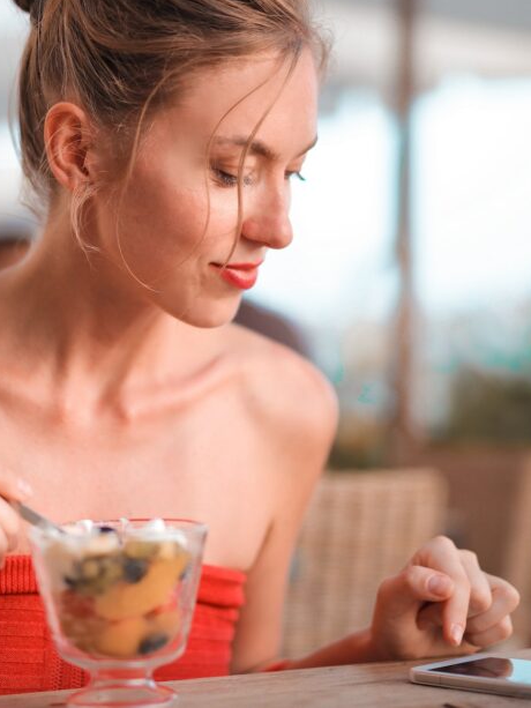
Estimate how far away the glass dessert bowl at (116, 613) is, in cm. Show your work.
Edges: (116, 520), (116, 707)
Physical span ≈ 13.6 cm
Span in the image = 707 − 520 = 187 px
Focal length ≈ 1160 px
Depth = focal length × physical span / span in the image = 1160 × 13.6 / 187 = 84.4 cm
